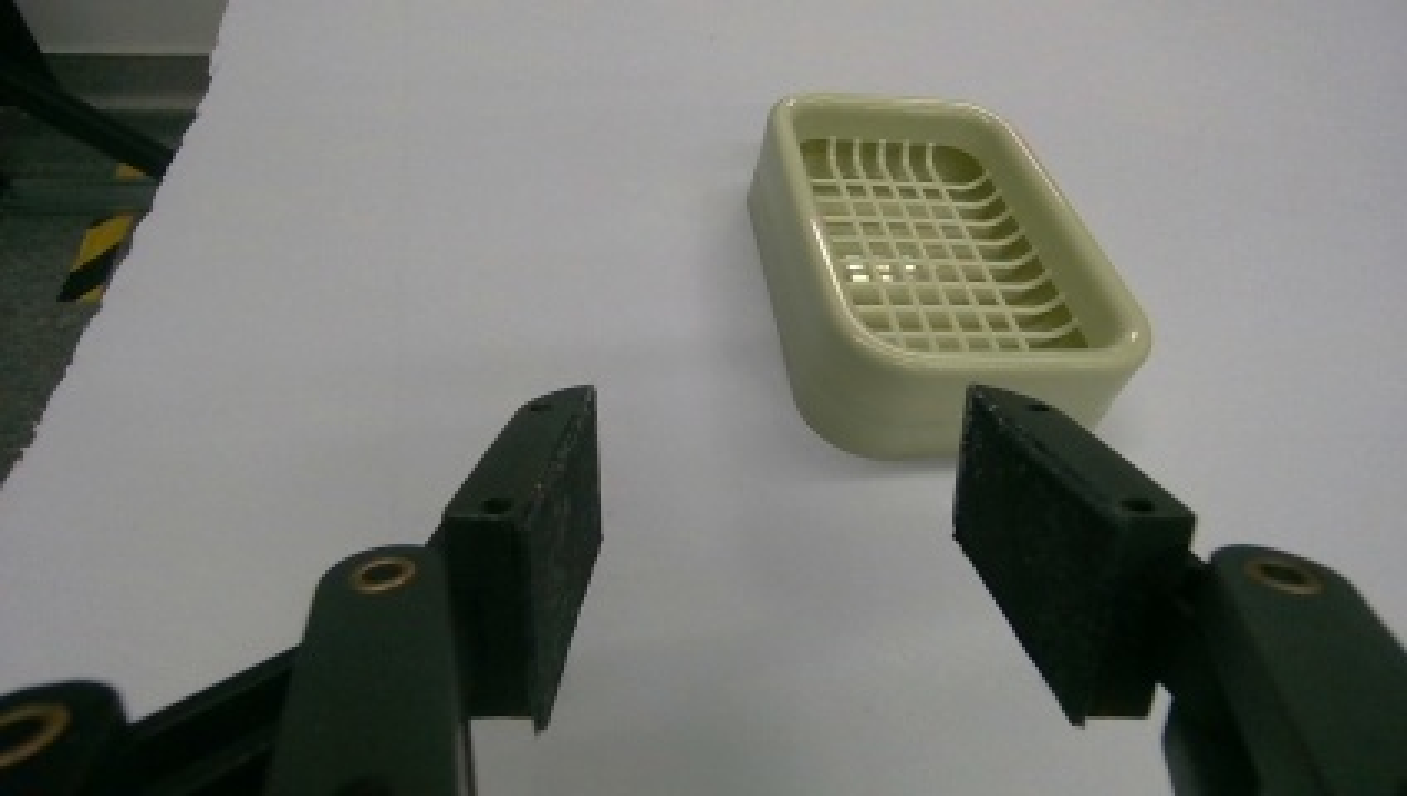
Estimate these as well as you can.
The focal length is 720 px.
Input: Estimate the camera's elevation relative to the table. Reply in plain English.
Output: The camera is 5.6 inches above the table.
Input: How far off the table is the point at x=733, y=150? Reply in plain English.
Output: Relative to the table, the height of the point at x=733, y=150 is 0.0 inches.
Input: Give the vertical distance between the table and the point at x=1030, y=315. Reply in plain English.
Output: Measured up from the table, the point at x=1030, y=315 is at 0.6 inches.
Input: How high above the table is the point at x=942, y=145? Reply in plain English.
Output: Measured up from the table, the point at x=942, y=145 is at 0.8 inches.
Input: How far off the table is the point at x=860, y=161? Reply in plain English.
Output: Relative to the table, the height of the point at x=860, y=161 is 0.6 inches.
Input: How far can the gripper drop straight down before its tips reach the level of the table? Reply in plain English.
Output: The tool tip's height over the table is 2.1 inches.
